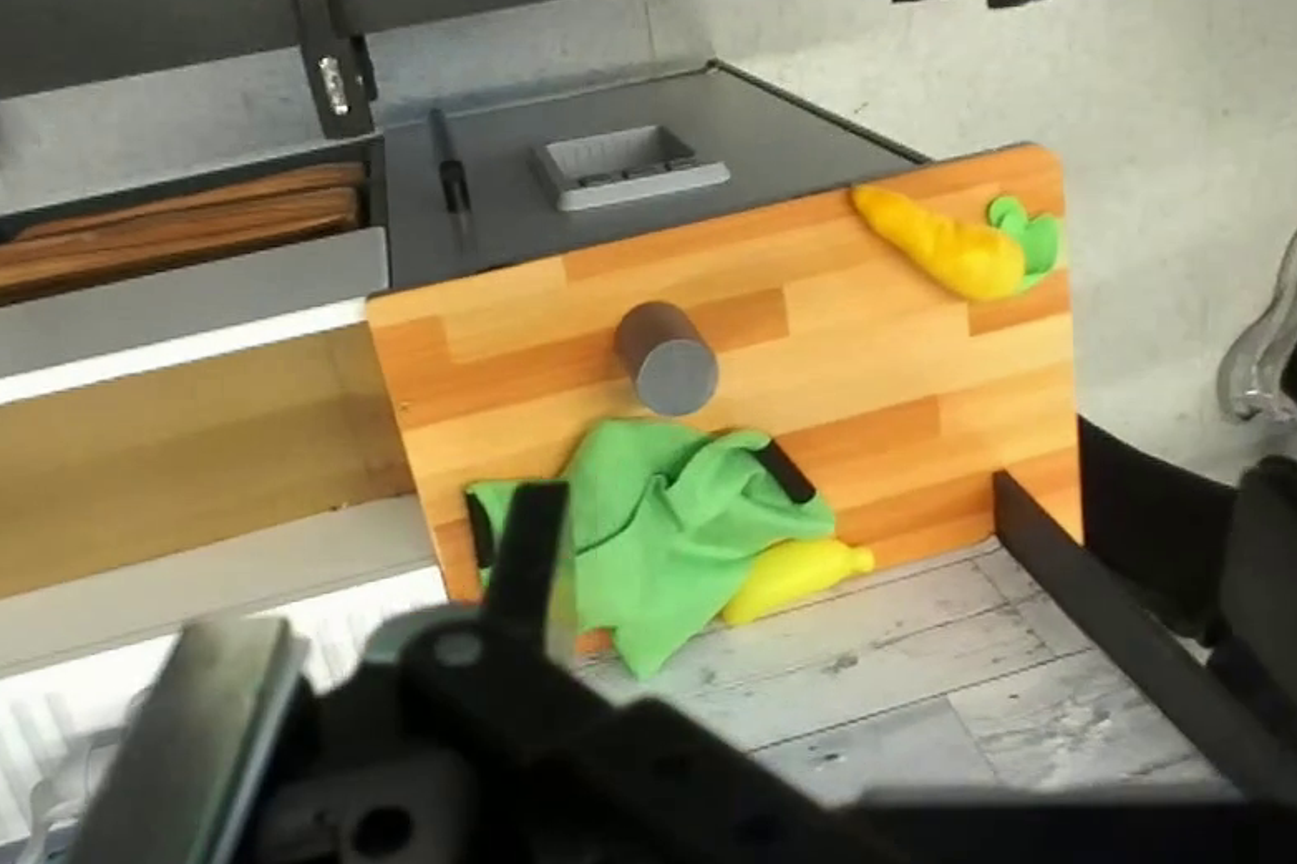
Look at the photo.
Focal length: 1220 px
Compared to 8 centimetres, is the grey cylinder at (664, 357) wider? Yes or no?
no
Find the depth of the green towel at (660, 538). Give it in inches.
27.1
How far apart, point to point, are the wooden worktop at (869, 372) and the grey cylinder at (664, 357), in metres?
0.152
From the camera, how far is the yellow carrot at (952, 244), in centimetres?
65.1
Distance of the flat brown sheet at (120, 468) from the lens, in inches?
29.1
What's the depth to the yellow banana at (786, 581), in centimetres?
71.9
